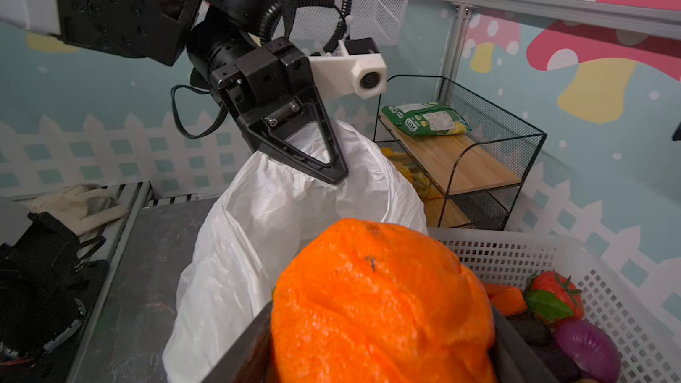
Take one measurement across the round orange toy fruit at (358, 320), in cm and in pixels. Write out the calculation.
Real span ≈ 5.8 cm
Endpoints: (271, 320), (492, 320)
Span in pixels = 492 − 271 = 221 px
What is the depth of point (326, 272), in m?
0.08
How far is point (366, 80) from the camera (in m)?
0.27
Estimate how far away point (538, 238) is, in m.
0.46
